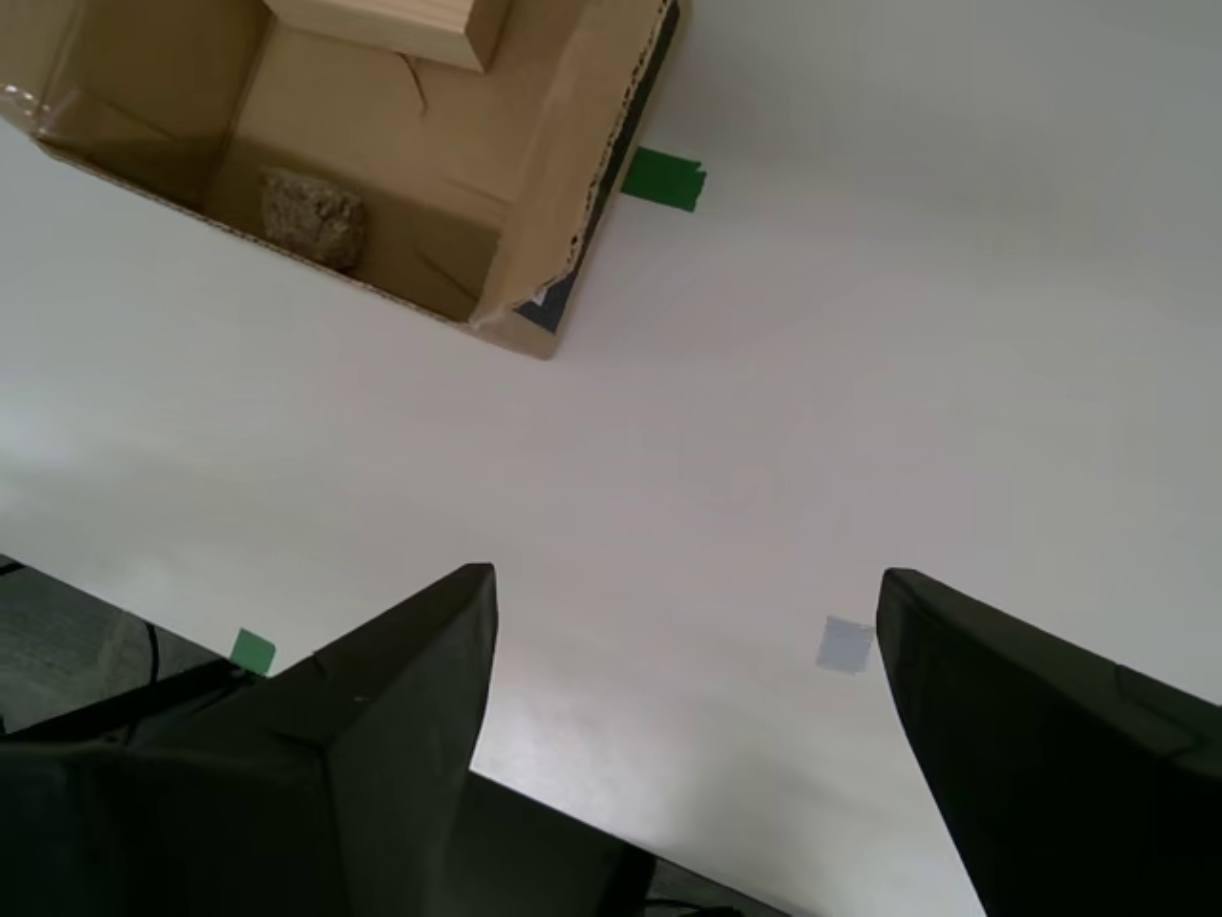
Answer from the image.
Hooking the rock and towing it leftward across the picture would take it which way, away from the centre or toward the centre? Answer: Away from the centre.
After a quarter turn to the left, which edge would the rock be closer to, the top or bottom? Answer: Bottom.
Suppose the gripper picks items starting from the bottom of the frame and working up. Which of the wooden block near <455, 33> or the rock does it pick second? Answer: The wooden block.
